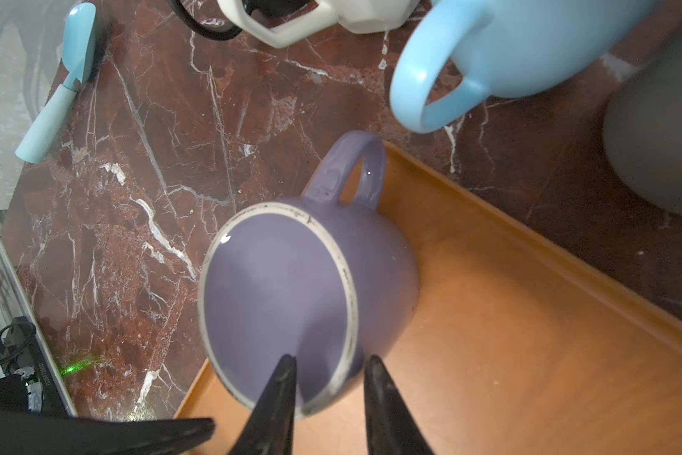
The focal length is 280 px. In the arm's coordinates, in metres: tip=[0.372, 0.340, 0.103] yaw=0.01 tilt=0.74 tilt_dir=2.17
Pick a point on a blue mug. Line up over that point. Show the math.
Blue mug: pixel (526, 17)
Where the gripper would land: (323, 367)
Offset right in the image ≈ 0.064 m
Offset up in the image ≈ 0.097 m
Image right, in the arm's axes = (cos(yaw), sin(yaw)) = (cos(0.01), sin(0.01)) = (1.000, 0.010)
Image up, in the arm's axes = (-sin(yaw), cos(yaw)) = (-0.010, 1.000)
Move = offset right × image right + offset up × image up = 0.064 × (1.000, 0.010) + 0.097 × (-0.010, 1.000) = (0.063, 0.098) m
Goal = tip + move = (0.372, 0.340) + (0.063, 0.098) = (0.435, 0.438) m
Length of the move = √(0.063² + 0.098²) = 0.117 m
Lined up before the move (within 0.02 m)? 0.117 ≥ 0.02, so no
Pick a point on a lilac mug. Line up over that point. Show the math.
Lilac mug: pixel (332, 305)
Where the gripper would land: (323, 367)
Offset right in the image ≈ 0.004 m
Offset up in the image ≈ 0.019 m
Image right, in the arm's axes = (cos(yaw), sin(yaw)) = (cos(0.01), sin(0.01)) = (1.000, 0.010)
Image up, in the arm's axes = (-sin(yaw), cos(yaw)) = (-0.010, 1.000)
Move = offset right × image right + offset up × image up = 0.004 × (1.000, 0.010) + 0.019 × (-0.010, 1.000) = (0.004, 0.019) m
Goal = tip + move = (0.372, 0.340) + (0.004, 0.019) = (0.376, 0.359) m
Length of the move = √(0.004² + 0.019²) = 0.019 m
Lined up before the move (within 0.02 m)? 0.019 < 0.02, so yes
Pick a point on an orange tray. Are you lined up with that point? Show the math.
Orange tray: pixel (534, 360)
Where the gripper would land: (323, 367)
Offset right in the image ≈ 0.073 m
Offset up in the image ≈ -0.016 m (measured parallel to the ground, though from here the point appears above the landing spot)
Image right, in the arm's axes = (cos(yaw), sin(yaw)) = (cos(0.01), sin(0.01)) = (1.000, 0.010)
Image up, in the arm's axes = (-sin(yaw), cos(yaw)) = (-0.010, 1.000)
Move = offset right × image right + offset up × image up = 0.073 × (1.000, 0.010) + (-0.016) × (-0.010, 1.000) = (0.073, -0.015) m
Goal = tip + move = (0.372, 0.340) + (0.073, -0.015) = (0.445, 0.325) m
Length of the move = √(0.073² + (-0.015)²) = 0.075 m
Lined up (within 0.02 m)? 0.075 ≥ 0.02, so no
